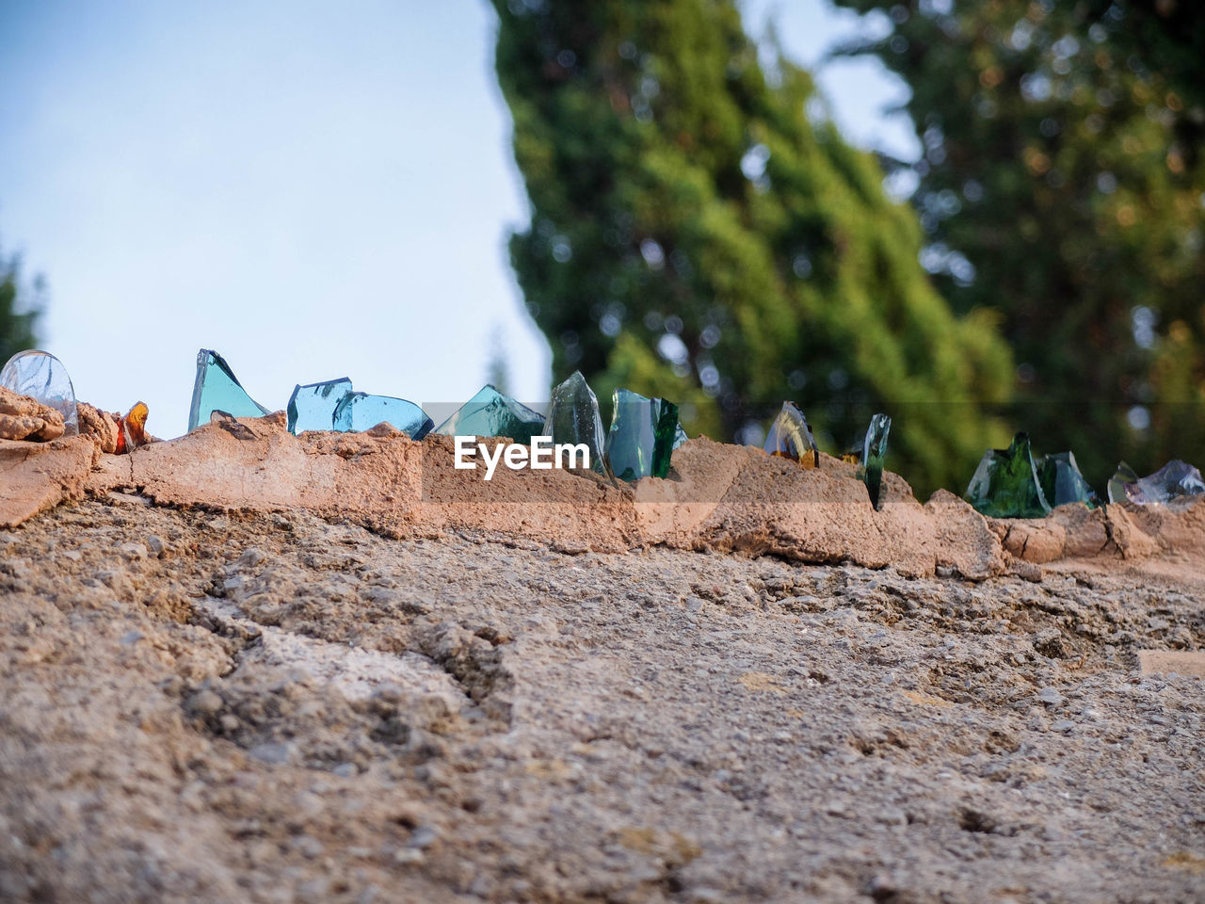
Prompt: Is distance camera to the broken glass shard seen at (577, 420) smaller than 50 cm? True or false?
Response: False.

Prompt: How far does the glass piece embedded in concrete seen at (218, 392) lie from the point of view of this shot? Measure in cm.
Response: 91.0

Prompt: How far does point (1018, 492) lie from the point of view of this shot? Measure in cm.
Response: 100.3

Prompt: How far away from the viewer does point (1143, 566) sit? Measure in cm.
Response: 94.8

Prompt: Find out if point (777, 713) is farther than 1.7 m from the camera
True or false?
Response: False.

